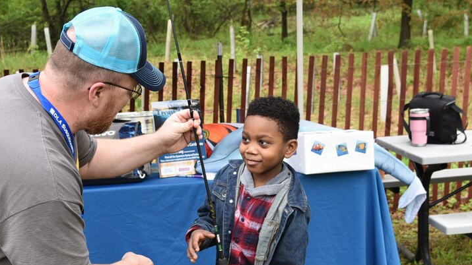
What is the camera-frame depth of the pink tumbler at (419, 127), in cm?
435.9
